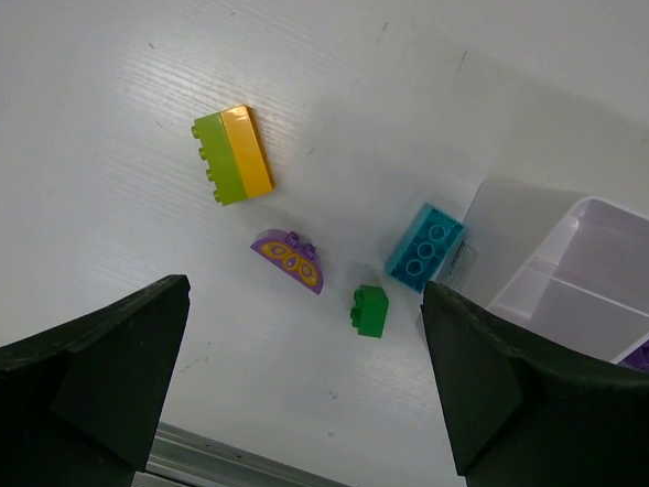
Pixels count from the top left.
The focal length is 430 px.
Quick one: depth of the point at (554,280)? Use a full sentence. From the viewpoint of this photo, the point at (554,280) is 36 cm away.
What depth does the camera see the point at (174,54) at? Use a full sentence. Relative to the camera, the point at (174,54) sits at a depth of 32 cm.
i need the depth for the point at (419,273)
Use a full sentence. The range from the camera to the point at (419,273) is 34 cm.
